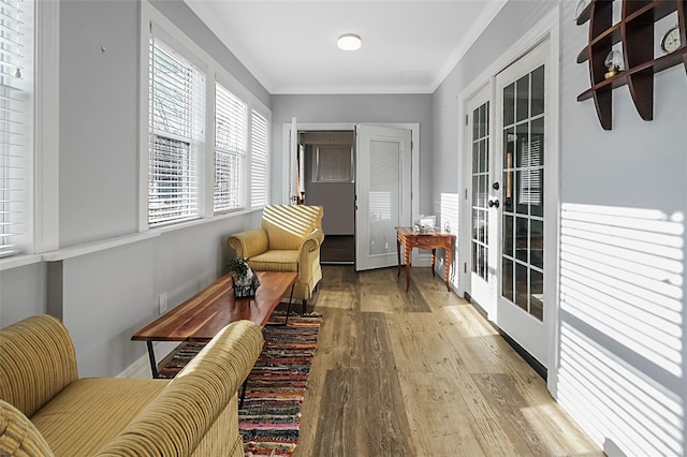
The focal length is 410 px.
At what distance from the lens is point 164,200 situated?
2.82m

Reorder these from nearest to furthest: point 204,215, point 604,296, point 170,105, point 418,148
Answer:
point 604,296, point 170,105, point 204,215, point 418,148

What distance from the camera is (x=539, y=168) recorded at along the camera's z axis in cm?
252

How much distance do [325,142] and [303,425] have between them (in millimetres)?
7425

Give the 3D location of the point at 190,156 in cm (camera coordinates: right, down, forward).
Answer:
(-120, -57, 323)

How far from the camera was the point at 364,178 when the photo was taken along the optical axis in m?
5.62

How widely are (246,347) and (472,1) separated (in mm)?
3193

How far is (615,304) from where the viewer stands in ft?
5.48

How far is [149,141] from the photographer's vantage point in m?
2.58

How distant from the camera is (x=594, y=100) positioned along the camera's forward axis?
1.71m

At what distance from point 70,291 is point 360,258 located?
4.11 metres

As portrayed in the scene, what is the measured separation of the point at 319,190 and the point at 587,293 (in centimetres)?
778

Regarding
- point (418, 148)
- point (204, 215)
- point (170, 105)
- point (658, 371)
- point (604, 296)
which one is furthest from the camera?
point (418, 148)

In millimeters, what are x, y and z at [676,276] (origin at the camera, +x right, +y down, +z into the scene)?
(1095, 157, 1355)

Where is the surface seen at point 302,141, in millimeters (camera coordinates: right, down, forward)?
(-762, -1612, 7605)

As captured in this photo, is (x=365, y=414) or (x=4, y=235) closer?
(x=4, y=235)

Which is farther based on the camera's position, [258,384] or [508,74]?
[508,74]

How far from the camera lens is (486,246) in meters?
3.55

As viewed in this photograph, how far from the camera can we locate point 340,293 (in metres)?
4.48

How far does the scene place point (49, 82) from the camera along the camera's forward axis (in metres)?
1.65

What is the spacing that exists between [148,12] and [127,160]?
924 mm

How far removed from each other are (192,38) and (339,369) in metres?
2.66

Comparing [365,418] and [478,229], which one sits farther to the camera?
[478,229]
